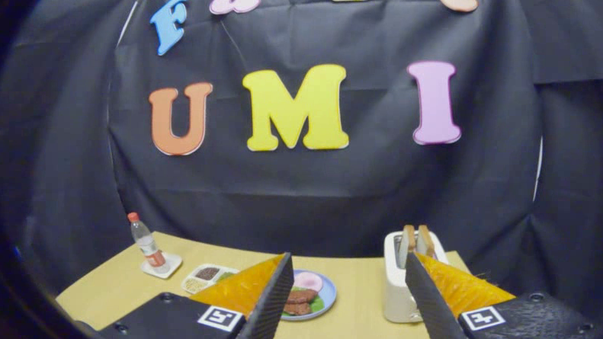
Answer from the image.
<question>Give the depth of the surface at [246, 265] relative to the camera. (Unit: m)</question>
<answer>roughly 0.667 meters</answer>
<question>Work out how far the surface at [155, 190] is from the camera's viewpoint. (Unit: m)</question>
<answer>roughly 0.880 meters</answer>
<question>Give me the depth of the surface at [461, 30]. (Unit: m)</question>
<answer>roughly 0.572 meters</answer>
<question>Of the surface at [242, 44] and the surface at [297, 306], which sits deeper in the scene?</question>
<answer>the surface at [242, 44]</answer>
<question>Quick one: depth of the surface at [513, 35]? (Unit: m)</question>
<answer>roughly 0.491 meters</answer>
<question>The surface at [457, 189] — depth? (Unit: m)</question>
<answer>roughly 0.683 meters</answer>
